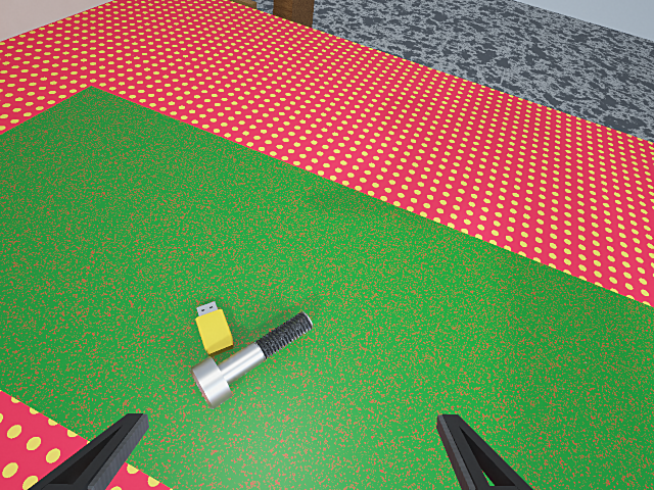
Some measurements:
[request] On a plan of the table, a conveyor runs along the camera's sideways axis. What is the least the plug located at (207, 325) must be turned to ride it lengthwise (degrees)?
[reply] 63
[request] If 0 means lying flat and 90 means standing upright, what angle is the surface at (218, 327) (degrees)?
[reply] 0
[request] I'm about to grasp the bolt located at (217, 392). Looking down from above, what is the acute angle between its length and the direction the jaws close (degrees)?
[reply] 38
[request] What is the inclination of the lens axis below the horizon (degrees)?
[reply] 52
